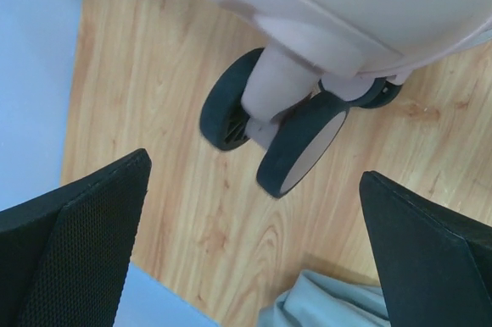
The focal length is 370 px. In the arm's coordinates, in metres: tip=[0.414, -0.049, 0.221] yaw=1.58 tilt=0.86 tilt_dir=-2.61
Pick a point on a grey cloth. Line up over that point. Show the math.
Grey cloth: at (325, 302)
Where the gripper would land: (370, 119)
Gap right in the image ≈ -0.018 m
Gap up in the image ≈ -0.160 m
Image right, in the arm's axes = (cos(yaw), sin(yaw)) = (cos(1.58), sin(1.58)) = (-0.009, 1.000)
Image up, in the arm's axes = (-sin(yaw), cos(yaw)) = (-1.000, -0.009)
Move = gap right × image right + gap up × image up = -0.018 × (-0.009, 1.000) + (-0.160) × (-1.000, -0.009) = (0.160, -0.017) m
New position = tip + move = (0.414, -0.049) + (0.160, -0.017) = (0.574, -0.066) m
Length of the move = √(0.160² + (-0.017)²) = 0.161 m
Lined up before moving (within 0.02 m)? 0.161 ≥ 0.02, so no
